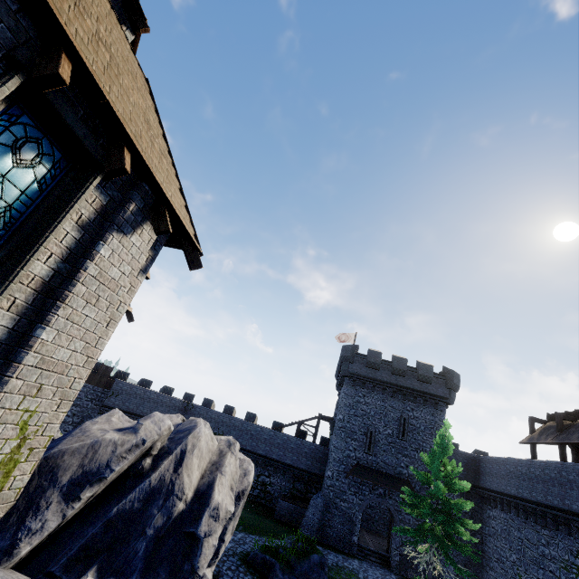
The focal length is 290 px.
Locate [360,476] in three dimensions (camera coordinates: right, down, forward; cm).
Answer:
(630, 1657, 2567)

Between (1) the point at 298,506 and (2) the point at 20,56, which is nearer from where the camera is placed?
(2) the point at 20,56

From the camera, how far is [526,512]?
68.2ft

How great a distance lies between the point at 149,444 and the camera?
242 inches

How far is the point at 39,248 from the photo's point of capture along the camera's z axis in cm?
390

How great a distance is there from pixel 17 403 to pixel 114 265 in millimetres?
2359

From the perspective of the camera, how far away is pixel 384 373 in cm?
2964

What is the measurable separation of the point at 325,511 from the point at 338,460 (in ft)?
13.5

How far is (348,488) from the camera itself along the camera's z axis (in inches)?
1016

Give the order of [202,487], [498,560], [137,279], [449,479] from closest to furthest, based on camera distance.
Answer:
[137,279] → [202,487] → [449,479] → [498,560]

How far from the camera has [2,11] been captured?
3135 millimetres

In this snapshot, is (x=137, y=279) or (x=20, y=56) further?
(x=137, y=279)

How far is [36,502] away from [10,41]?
634 centimetres

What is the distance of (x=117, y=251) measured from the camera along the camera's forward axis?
504cm

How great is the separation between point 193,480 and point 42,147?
680cm

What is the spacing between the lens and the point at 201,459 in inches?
272

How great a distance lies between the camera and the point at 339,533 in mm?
24172

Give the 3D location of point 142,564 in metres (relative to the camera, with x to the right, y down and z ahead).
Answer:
(-2.57, 4.82, 5.07)

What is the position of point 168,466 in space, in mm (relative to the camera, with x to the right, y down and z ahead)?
(-2616, 3830, 6270)

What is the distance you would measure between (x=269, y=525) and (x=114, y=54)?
96.2 ft

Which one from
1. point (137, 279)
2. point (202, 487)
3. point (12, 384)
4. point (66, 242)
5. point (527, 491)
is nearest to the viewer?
point (12, 384)

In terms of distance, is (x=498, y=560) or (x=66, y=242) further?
(x=498, y=560)

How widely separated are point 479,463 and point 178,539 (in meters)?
31.7
